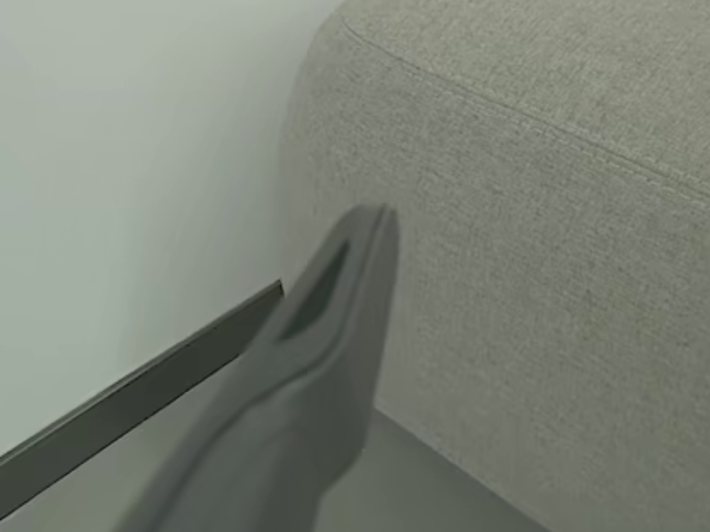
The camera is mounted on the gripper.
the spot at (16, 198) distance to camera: 50.6 cm
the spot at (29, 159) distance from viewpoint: 49.9 cm
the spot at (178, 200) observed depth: 58.7 cm
